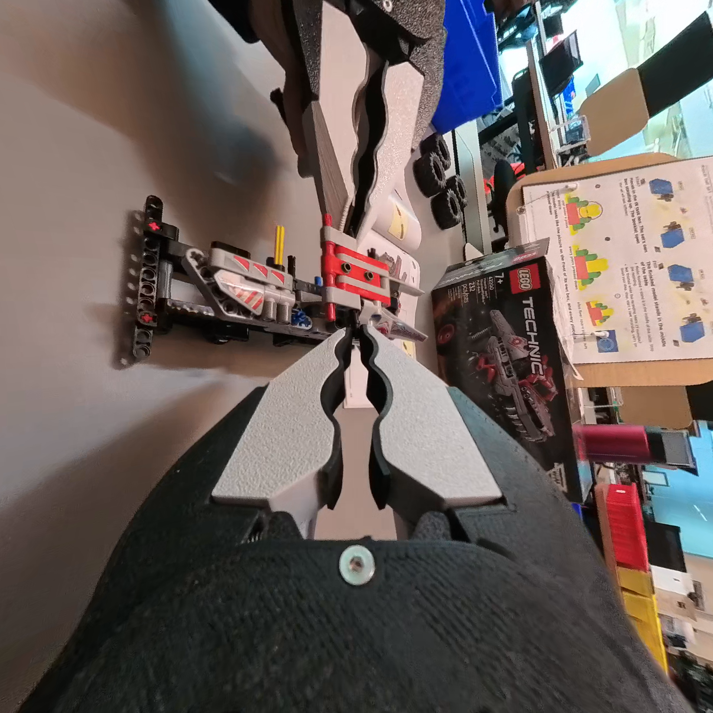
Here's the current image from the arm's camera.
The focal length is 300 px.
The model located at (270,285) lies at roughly 139 millimeters from the camera.
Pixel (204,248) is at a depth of 190 millimeters.
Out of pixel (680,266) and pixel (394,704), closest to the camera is pixel (394,704).
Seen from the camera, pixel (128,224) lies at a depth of 161 millimeters.
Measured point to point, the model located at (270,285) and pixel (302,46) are 106 millimeters apart.
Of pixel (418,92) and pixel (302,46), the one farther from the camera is pixel (418,92).
